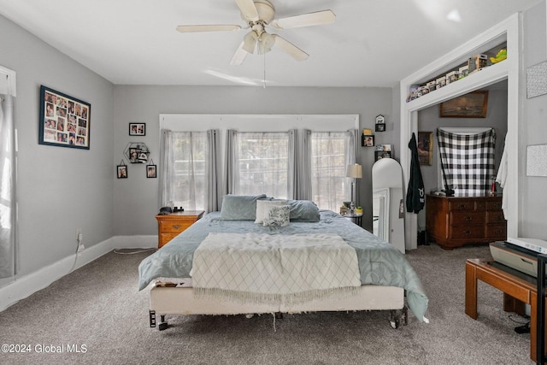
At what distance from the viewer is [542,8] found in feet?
7.61

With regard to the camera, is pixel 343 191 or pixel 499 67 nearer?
pixel 499 67

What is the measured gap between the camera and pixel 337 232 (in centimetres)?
287

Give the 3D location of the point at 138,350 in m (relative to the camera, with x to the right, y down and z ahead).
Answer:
(-0.95, 1.17, 1.98)

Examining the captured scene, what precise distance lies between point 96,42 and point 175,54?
81 cm

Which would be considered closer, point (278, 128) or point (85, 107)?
point (85, 107)

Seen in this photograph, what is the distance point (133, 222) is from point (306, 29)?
380cm

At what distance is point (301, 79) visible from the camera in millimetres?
4242

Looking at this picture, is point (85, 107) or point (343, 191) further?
point (343, 191)

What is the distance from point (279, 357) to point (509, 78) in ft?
10.1

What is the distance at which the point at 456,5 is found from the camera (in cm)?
237

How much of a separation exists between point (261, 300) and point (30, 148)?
2.83 meters

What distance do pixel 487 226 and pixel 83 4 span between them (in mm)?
5852

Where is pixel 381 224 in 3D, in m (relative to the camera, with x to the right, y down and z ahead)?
(1.62, 0.63, 4.24)

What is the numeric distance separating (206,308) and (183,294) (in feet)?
0.67

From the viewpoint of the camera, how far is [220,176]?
450 centimetres

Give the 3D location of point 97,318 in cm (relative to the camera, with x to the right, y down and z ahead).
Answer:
(-149, 115, 240)

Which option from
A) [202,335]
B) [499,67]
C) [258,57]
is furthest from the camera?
[258,57]

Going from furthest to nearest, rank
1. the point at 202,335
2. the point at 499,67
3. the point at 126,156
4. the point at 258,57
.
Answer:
1. the point at 126,156
2. the point at 258,57
3. the point at 499,67
4. the point at 202,335

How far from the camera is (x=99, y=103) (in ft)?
13.5

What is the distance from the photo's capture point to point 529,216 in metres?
2.47

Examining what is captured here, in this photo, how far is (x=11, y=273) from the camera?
102 inches

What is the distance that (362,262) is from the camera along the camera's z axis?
7.24ft
